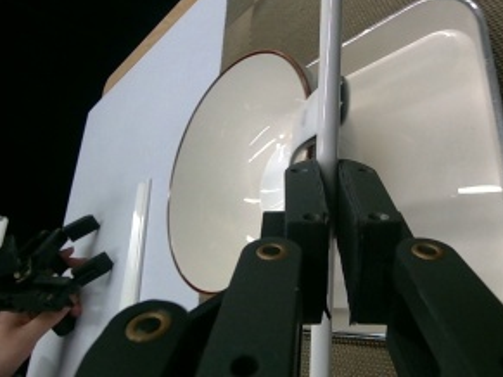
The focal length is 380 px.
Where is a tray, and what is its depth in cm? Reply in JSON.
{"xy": [458, 135], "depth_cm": 16.7}
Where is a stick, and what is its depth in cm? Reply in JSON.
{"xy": [329, 57], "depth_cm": 10.1}
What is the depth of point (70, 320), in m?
0.479
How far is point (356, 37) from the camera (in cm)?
20.4
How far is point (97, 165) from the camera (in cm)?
59.9
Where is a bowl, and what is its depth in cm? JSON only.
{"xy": [225, 177], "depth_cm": 22.6}
